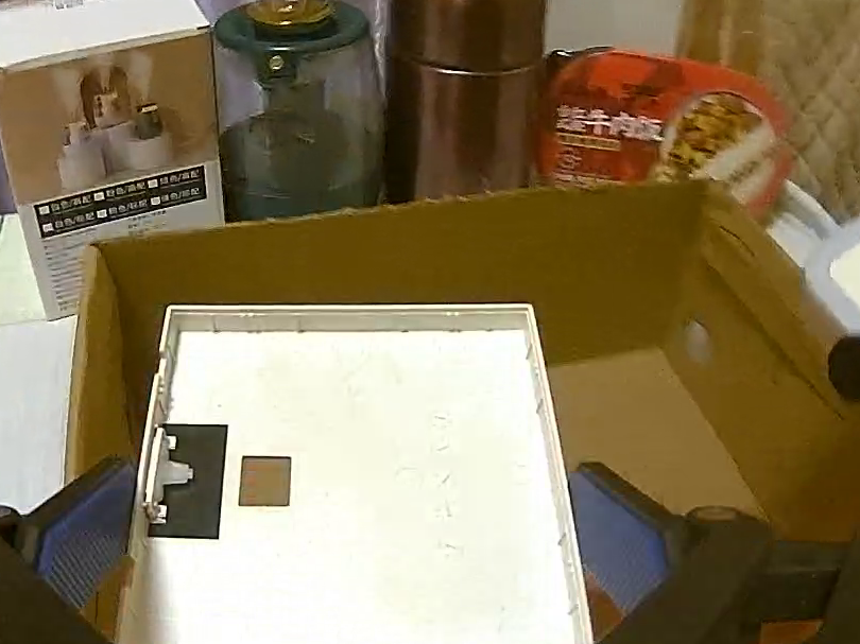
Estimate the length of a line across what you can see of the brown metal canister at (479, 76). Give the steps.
True span ≈ 10.7 cm
Opposite edges: (388, 74), (544, 78)
Span in pixels = √((544 − 388)² + (78 − 74)²) = 156 px
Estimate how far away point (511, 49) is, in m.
0.495
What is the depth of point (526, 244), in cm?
40.4
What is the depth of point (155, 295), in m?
0.373
